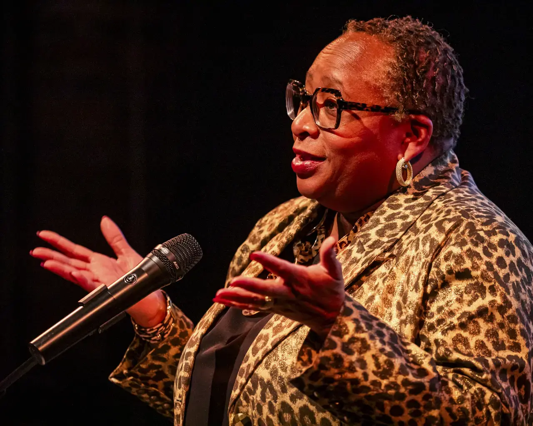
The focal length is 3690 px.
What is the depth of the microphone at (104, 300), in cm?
428.5
